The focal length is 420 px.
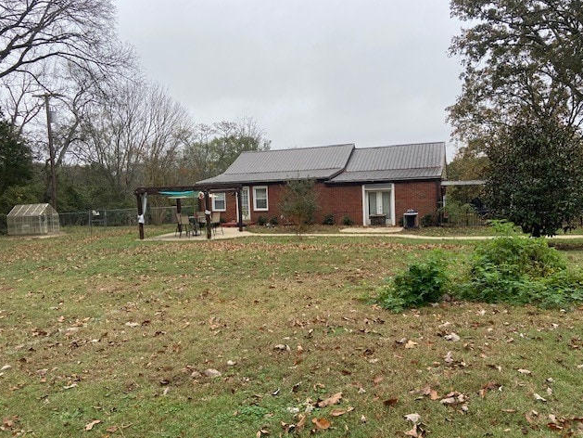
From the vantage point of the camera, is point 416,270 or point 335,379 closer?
point 335,379

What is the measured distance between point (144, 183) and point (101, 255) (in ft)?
66.8

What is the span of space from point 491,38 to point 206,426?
81.1ft

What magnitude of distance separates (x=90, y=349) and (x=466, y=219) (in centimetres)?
1931

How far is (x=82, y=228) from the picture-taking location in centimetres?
2775

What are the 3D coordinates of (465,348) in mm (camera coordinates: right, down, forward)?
(1785, 1325, 4289)

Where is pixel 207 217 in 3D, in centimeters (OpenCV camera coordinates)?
(-371, -6, 1846)

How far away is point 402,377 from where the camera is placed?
3.73m

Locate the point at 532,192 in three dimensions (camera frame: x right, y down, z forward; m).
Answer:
(7.20, -0.79, 12.52)

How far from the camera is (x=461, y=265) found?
8.94 m

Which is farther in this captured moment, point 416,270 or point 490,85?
point 490,85

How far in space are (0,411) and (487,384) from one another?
13.6 feet

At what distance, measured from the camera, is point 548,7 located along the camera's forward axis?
20267 mm

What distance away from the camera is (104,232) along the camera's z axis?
24.2 m

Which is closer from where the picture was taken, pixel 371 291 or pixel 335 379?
pixel 335 379

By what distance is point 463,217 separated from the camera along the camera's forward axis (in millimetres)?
20913

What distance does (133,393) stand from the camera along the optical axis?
3.83 metres

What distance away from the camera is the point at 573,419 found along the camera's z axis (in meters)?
2.87

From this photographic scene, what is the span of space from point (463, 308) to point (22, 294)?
8302mm

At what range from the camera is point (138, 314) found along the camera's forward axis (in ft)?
22.0

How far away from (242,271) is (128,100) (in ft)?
95.7

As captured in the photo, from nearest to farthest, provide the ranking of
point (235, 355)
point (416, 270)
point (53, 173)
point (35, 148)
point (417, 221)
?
point (235, 355) < point (416, 270) < point (417, 221) < point (53, 173) < point (35, 148)

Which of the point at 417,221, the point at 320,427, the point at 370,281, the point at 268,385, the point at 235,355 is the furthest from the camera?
the point at 417,221
